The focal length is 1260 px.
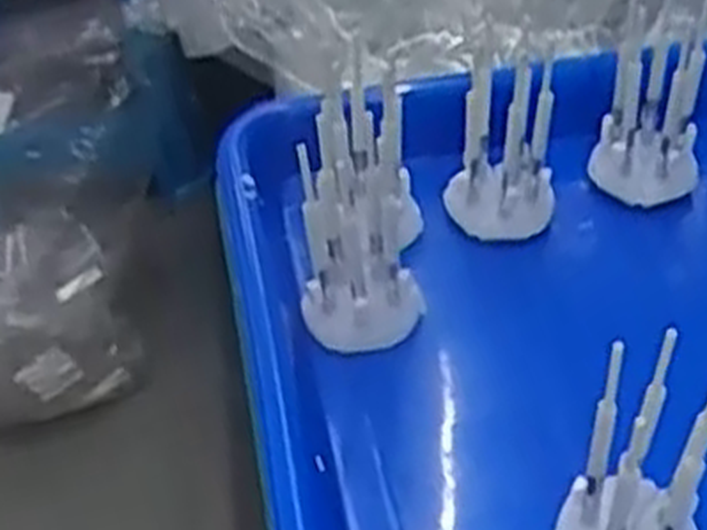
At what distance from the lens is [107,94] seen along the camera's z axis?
1.338 m

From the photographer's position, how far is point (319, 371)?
0.401 m

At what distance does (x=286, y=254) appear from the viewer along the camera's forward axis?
449mm

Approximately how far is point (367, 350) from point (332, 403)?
32 millimetres

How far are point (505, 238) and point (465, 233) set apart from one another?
0.016 metres

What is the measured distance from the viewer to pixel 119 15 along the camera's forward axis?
1.266m

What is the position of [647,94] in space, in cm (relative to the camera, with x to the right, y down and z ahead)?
(10.6, -6.1, 45.9)

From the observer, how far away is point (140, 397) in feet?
4.701

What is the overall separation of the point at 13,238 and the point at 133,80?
24.2cm

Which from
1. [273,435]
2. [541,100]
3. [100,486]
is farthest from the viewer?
[100,486]

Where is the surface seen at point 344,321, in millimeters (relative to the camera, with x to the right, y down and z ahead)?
(-3, 19, 412)

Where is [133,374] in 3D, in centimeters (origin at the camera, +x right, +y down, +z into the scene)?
(-25.4, 12.7, 144.6)

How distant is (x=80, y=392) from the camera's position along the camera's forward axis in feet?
4.652

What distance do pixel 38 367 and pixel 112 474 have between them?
14.3 centimetres

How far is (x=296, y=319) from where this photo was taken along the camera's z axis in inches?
16.66

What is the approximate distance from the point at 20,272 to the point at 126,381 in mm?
171

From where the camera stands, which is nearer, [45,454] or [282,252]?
[282,252]

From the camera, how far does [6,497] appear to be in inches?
54.26

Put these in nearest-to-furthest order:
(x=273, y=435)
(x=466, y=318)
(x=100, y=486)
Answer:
(x=273, y=435)
(x=466, y=318)
(x=100, y=486)

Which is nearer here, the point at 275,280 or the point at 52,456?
the point at 275,280

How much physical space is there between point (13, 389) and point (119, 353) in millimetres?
128

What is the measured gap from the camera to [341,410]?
0.387 meters
